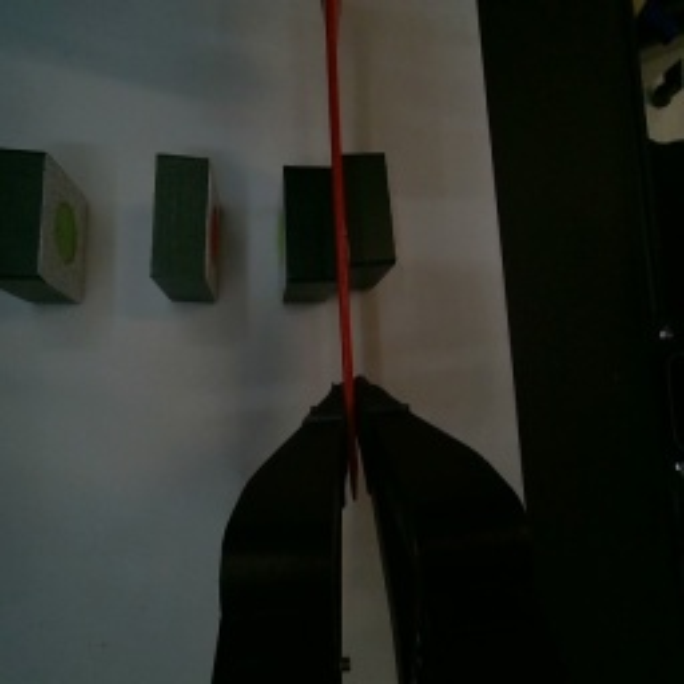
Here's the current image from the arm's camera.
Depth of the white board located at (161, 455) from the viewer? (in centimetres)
Roughly 17.2 cm
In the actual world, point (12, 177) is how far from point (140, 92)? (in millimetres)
Roughly 70 mm
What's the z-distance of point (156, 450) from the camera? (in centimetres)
Roughly 17.2 cm
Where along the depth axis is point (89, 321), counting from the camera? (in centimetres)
Roughly 17.3 cm
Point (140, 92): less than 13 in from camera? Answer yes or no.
Yes
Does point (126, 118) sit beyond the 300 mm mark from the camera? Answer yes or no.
No
